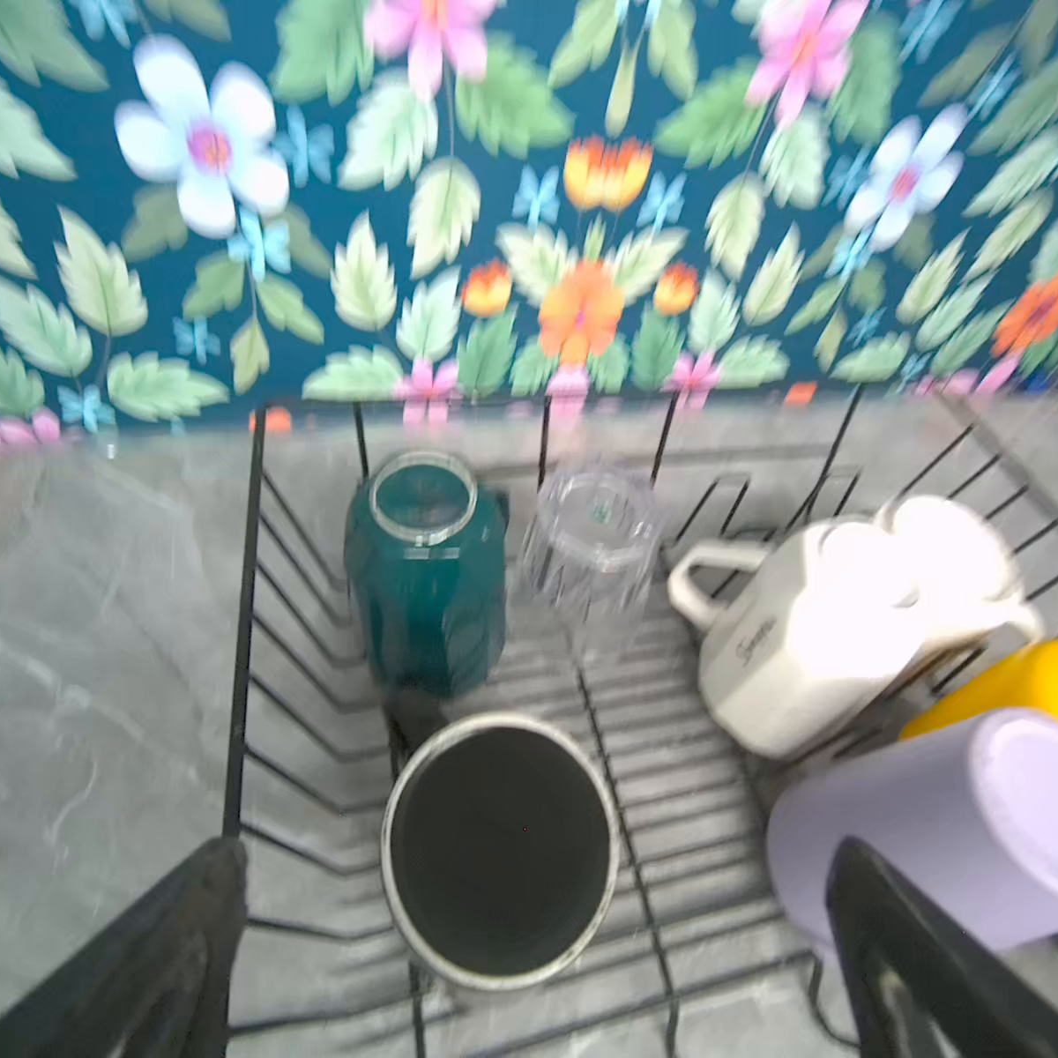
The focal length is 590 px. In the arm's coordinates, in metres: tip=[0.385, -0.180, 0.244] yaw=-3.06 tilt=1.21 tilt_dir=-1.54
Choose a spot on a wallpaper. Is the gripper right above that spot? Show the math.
Wallpaper: at (81, 214)
Spot straight below the gripper: (482, 984)
Error right in the image: about -0.262 m
Error up in the image: about 0.351 m
Image right, in the arm's axes = (cos(yaw), sin(yaw)) = (cos(-3.06), sin(-3.06)) = (-0.997, -0.082)
Image up, in the arm's axes = (-sin(yaw), cos(yaw)) = (0.082, -0.997)
Move = error right * image right + error up * image up = -0.262 * (-0.997, -0.082) + 0.351 * (0.082, -0.997) = (0.290, -0.328) m
New position = tip + move = (0.385, -0.180) + (0.290, -0.328) = (0.675, -0.508) m
Length of the move = sqrt(0.290^2 + (-0.328)^2) = 0.438 m
Lined up (within 0.02 m)? 0.438 >= 0.02, so no
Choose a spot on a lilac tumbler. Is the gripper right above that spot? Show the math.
Lilac tumbler: at (992, 806)
Spot straight below the gripper: (482, 984)
Error right in the image: about 0.159 m
Error up in the image: about 0.039 m
Image right, in the arm's axes = (cos(yaw), sin(yaw)) = (cos(-3.06), sin(-3.06)) = (-0.997, -0.082)
Image up, in the arm's axes = (-sin(yaw), cos(yaw)) = (0.082, -0.997)
Move = error right * image right + error up * image up = 0.159 * (-0.997, -0.082) + 0.039 * (0.082, -0.997) = (-0.155, -0.052) m
New position = tip + move = (0.385, -0.180) + (-0.155, -0.052) = (0.230, -0.232) m
Length of the move = sqrt((-0.155)^2 + (-0.052)^2) = 0.163 m
Lined up (within 0.02 m)? 0.163 >= 0.02, so no
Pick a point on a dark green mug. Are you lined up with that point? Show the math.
Dark green mug: at (428, 526)
Spot straight below the gripper: (482, 984)
Error right in the image: about -0.032 m
Error up in the image: about 0.146 m
Image right, in the arm's axes = (cos(yaw), sin(yaw)) = (cos(-3.06), sin(-3.06)) = (-0.997, -0.082)
Image up, in the arm's axes = (-sin(yaw), cos(yaw)) = (0.082, -0.997)
Move = error right * image right + error up * image up = -0.032 * (-0.997, -0.082) + 0.146 * (0.082, -0.997) = (0.044, -0.143) m
New position = tip + move = (0.385, -0.180) + (0.044, -0.143) = (0.429, -0.323) m
Length of the move = sqrt(0.044^2 + (-0.143)^2) = 0.150 m
Lined up (within 0.02 m)? 0.150 >= 0.02, so no
